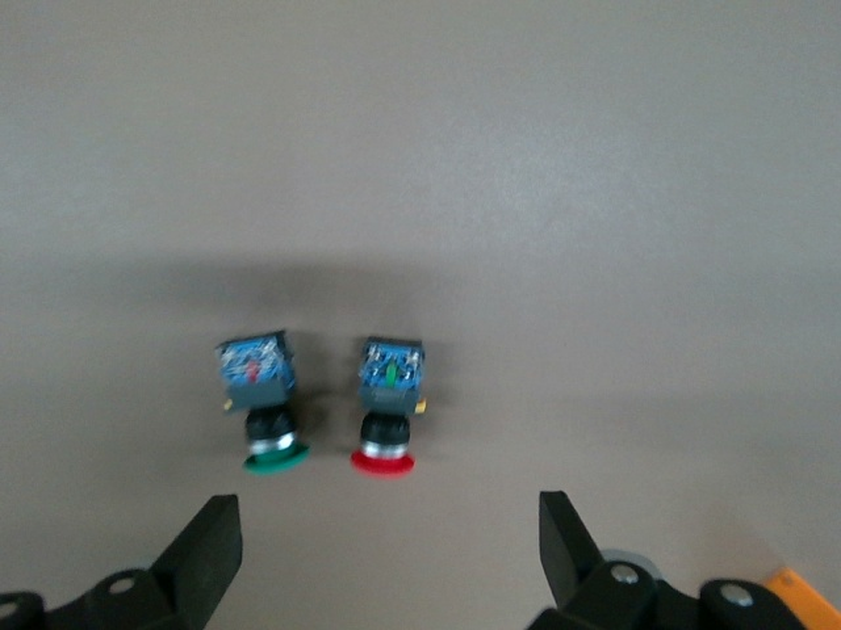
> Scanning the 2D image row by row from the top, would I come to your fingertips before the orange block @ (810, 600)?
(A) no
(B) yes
B
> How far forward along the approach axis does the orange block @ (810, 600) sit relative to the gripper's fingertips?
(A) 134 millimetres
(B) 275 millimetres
A
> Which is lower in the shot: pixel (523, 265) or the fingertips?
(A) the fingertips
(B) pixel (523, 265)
A
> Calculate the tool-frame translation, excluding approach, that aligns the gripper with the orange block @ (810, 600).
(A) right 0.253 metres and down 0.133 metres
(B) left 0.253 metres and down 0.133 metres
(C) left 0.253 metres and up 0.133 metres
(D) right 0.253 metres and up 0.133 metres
A
